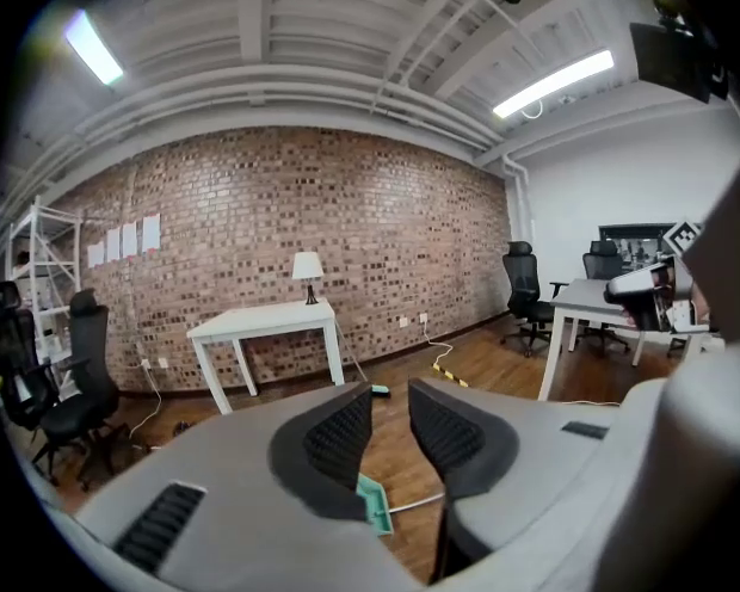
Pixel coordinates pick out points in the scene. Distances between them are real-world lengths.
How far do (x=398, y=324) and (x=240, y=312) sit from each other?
1.352 m

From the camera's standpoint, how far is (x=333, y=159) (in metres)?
1.333

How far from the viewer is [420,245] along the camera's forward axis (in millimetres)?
1738

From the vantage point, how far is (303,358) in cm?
146.4

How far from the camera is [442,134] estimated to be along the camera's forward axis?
1661mm

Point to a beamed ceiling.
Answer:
[346, 51]

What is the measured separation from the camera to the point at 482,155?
1728 millimetres

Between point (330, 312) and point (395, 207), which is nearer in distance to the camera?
point (330, 312)

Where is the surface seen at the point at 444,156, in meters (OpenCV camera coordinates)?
(0.877, -1.683, 1.727)

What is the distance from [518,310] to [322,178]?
219.5 cm

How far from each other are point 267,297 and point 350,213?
96.8 cm

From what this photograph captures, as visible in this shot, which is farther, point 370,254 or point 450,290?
point 450,290

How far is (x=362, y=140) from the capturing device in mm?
1386

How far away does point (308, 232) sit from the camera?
4.459 ft

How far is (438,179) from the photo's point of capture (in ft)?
5.664

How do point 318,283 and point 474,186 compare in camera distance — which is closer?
point 318,283

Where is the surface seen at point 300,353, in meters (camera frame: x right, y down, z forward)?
(-0.596, 0.493, 1.450)

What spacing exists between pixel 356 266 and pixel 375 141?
1.274 m
